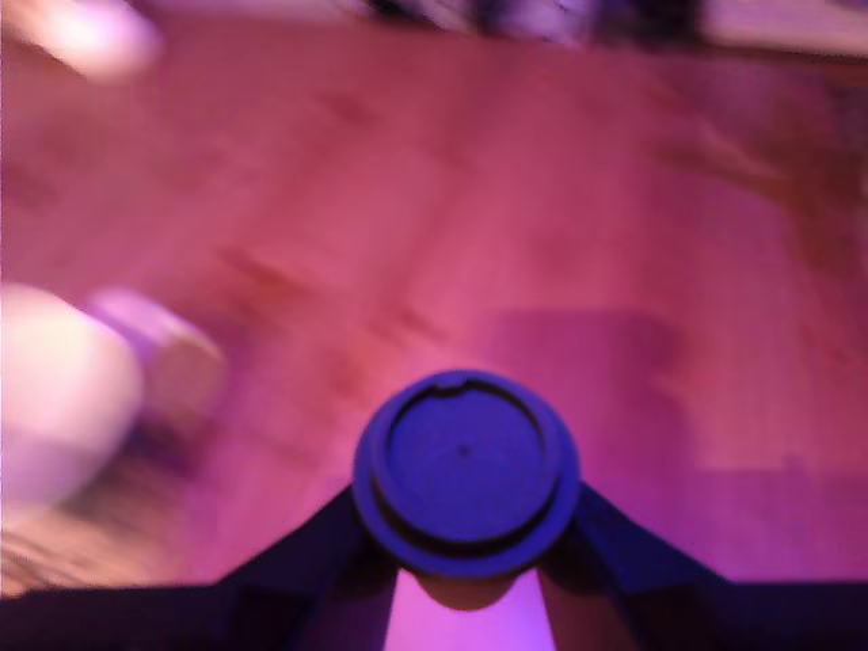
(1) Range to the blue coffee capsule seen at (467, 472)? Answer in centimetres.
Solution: roughly 8.8 cm
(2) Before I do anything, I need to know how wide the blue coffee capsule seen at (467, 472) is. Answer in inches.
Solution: roughly 1.3 in
